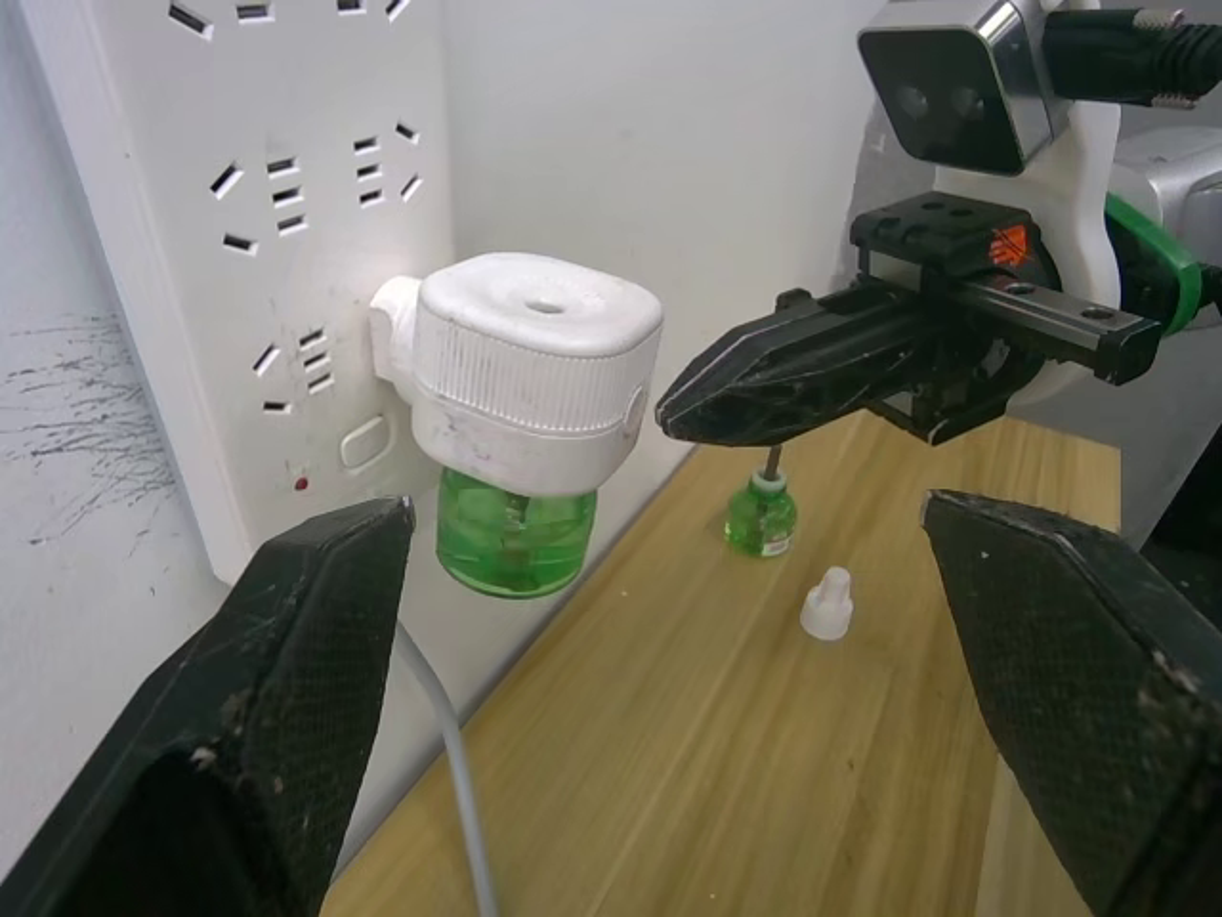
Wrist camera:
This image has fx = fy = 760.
Would the camera flash's light be weaker by the time it reached the small white cap near column 827, row 602 than at the green liquid bottle near column 510, row 543?
yes

If a pointer landed on the small white cap near column 827, row 602 when it was meant for the green liquid bottle near column 510, row 543, which direction would correct it, right or left?
left

If the green liquid bottle near column 510, row 543 were picked up and set down right beside the small white cap near column 827, row 602, would it have moved mostly toward the camera or away from the camera?
away from the camera

If motion from the small white cap near column 827, row 602's position to the green liquid bottle near column 510, row 543's position continued one more equal step, would it end up to the left or right of the green liquid bottle near column 510, row 543?
left

